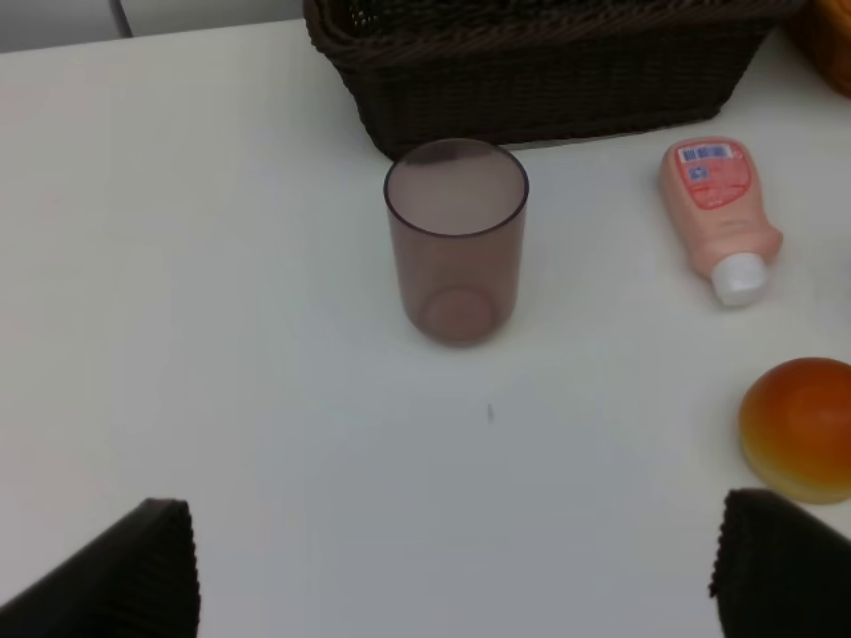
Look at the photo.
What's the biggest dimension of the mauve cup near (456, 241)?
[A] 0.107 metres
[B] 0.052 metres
[A]
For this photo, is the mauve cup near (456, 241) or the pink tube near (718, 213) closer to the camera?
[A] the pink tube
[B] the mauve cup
[B]
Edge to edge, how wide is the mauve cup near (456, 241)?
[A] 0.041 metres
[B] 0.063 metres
[B]
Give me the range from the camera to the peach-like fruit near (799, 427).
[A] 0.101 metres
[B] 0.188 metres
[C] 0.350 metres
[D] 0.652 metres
[C]
